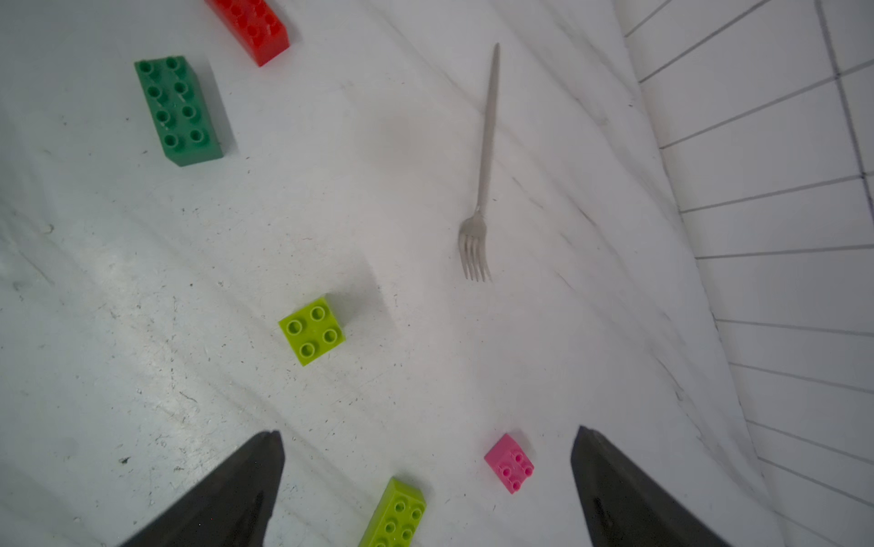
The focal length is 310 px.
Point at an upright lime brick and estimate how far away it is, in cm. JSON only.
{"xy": [311, 330], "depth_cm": 21.7}
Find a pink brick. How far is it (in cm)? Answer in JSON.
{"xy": [510, 462], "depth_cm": 28.1}
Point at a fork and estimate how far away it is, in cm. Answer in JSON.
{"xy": [487, 137], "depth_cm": 30.1}
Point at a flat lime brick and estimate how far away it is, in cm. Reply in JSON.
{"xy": [394, 514], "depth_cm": 25.2}
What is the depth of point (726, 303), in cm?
36.8
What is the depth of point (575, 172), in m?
0.33
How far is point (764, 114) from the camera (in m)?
0.28
